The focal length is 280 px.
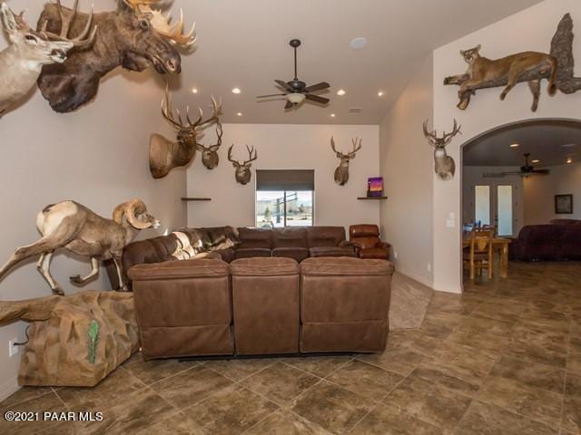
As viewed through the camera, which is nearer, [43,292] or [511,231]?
[43,292]

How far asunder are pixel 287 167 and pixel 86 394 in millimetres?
6064

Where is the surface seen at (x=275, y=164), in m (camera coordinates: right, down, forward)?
(-0.39, -1.39, 7.29)

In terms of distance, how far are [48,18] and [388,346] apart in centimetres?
414

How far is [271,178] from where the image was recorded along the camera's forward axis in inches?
288

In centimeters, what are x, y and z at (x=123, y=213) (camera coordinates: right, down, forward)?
(-163, -4, 270)

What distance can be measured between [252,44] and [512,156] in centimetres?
916

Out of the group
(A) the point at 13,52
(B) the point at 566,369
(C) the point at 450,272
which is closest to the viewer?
(A) the point at 13,52

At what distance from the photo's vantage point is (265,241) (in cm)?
666

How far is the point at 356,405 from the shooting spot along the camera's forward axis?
75.9 inches

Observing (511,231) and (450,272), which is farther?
(511,231)

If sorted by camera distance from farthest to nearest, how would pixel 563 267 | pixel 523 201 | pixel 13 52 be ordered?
pixel 523 201 > pixel 563 267 > pixel 13 52

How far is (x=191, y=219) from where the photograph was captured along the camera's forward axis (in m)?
7.20

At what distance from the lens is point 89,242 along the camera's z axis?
236cm

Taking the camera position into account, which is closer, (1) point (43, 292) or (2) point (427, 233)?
(1) point (43, 292)

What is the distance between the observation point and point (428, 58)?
15.1 feet

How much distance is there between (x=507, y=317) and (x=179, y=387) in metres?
3.80

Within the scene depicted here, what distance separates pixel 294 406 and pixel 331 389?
332mm

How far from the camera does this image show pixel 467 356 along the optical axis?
2564mm

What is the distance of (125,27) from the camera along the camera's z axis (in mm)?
2391

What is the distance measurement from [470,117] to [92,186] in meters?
5.24

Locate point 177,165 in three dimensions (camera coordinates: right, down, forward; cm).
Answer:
(-201, -93, 495)

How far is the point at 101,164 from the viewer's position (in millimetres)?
3297
